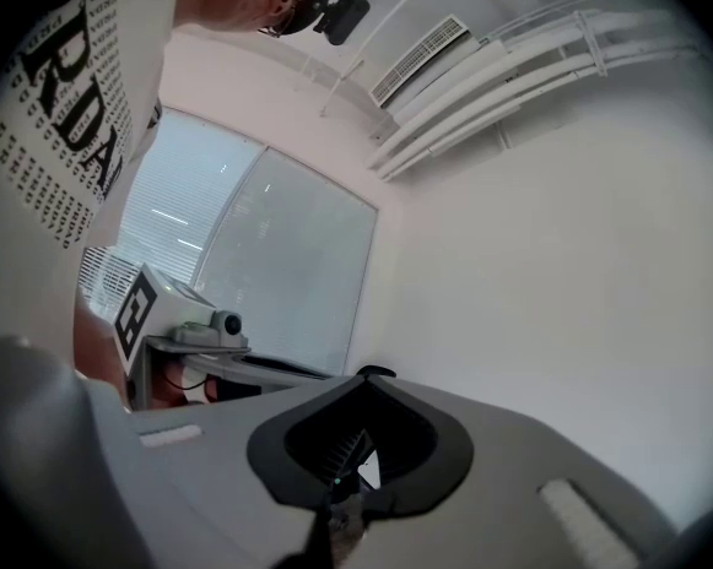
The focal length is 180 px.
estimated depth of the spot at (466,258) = 126 centimetres
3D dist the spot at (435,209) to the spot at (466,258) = 75 centimetres
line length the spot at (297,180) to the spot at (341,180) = 48 centimetres
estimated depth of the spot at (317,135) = 167 centimetres
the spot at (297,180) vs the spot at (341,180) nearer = the spot at (297,180)
